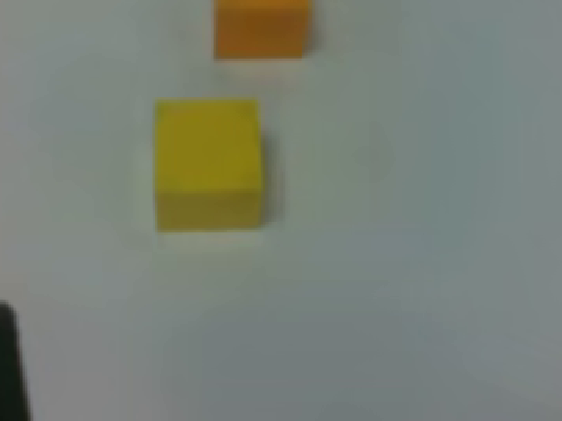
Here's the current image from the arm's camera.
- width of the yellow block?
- About 4.1 cm.
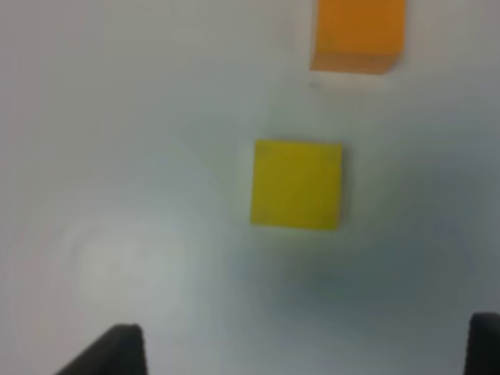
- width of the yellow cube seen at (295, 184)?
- About 4.1 cm.
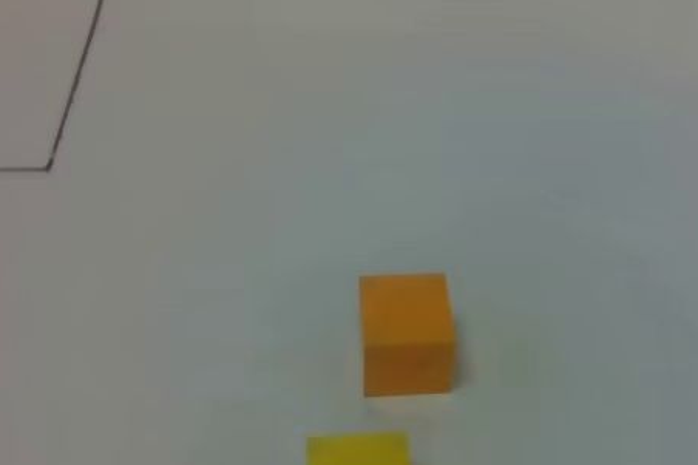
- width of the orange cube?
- About 4.1 cm.
